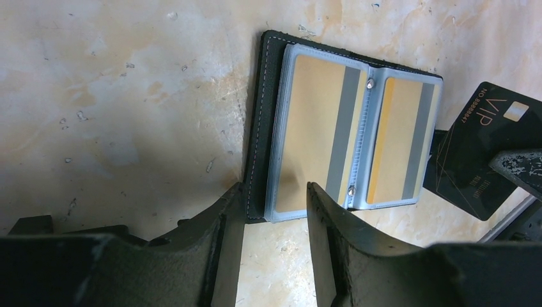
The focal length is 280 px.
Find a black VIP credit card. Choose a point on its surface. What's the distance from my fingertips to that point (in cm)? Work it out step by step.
Where the fingertips would meet: pixel (275, 189), depth: about 14.9 cm
Black VIP credit card: pixel (497, 125), depth: about 18.3 cm
Forward = object depth - fingertip depth = 18.3 - 14.9 = 3.4 cm
Right of the fingertips: about 14.9 cm
Down from the fingertips: about -3.8 cm
Distance = sqrt(forward^2 + right^2 + down^2) = sqrt(3.4^2 + 14.9^2 + (-3.8)^2) = 15.7 cm
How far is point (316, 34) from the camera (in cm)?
15.5
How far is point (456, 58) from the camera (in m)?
0.22
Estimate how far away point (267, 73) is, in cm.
13.8
